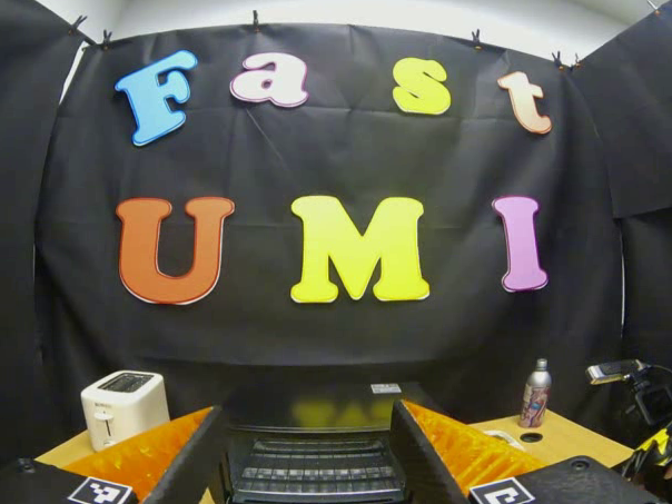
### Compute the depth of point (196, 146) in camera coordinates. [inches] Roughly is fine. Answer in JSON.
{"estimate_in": 34}

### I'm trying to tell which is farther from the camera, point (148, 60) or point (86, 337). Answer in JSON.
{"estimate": "point (148, 60)"}

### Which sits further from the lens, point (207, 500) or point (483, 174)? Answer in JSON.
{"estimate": "point (483, 174)"}

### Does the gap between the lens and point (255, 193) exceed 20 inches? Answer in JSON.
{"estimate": true}

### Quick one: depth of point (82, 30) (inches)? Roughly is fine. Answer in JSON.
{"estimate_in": 30}

